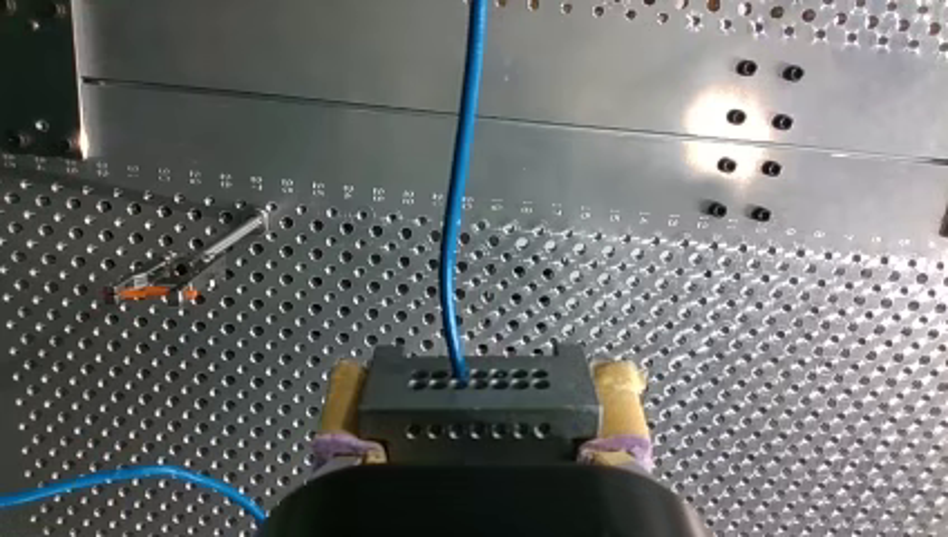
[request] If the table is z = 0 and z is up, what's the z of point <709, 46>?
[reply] 0.0 cm
